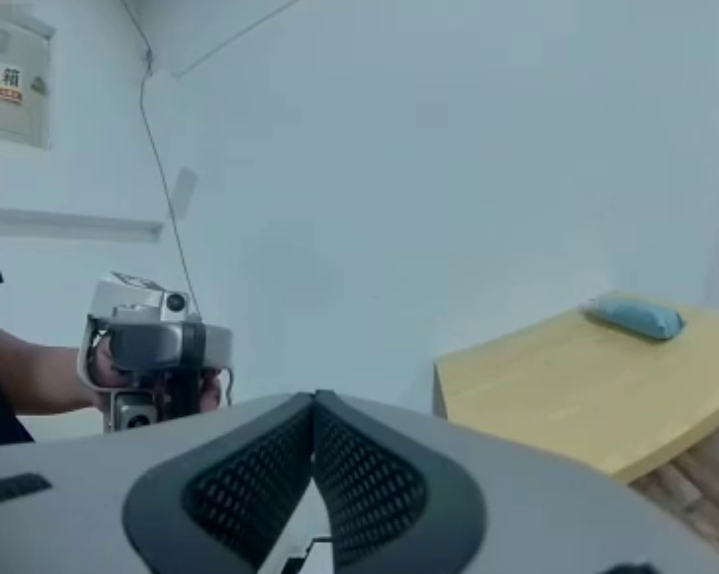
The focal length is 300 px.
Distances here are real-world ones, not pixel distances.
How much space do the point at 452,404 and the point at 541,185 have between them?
27.02 inches

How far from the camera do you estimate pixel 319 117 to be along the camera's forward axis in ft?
2.976

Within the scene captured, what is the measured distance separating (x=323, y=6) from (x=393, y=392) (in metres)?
1.427

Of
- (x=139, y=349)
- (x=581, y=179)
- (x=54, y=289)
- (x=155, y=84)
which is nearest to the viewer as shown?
(x=139, y=349)

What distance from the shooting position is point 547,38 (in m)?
0.748

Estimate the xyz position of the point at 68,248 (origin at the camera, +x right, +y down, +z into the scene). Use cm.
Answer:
(-80.5, -8.6, 60.4)

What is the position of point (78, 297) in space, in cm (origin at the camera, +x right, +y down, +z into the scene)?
(-75.5, 5.2, 61.1)

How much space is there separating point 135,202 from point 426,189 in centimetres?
95.7

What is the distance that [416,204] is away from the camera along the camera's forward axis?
0.895 metres

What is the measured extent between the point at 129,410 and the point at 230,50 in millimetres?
1326

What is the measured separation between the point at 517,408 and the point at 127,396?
603 mm

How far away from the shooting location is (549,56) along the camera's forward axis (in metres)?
0.758

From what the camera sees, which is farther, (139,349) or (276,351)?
(276,351)

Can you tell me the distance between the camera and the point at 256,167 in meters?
0.962

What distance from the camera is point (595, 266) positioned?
82.7cm

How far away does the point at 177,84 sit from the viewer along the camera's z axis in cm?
95.9

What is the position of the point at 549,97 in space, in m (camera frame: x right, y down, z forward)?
(0.631, -0.582, 0.782)

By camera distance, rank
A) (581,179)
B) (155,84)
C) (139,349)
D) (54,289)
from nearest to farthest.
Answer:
(139,349)
(54,289)
(581,179)
(155,84)

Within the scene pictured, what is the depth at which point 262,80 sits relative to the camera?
0.918m

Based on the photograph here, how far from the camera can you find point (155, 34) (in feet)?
3.044

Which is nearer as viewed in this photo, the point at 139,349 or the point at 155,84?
the point at 139,349

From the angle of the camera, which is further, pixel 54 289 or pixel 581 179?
pixel 581 179

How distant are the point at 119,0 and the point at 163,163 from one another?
1.015m
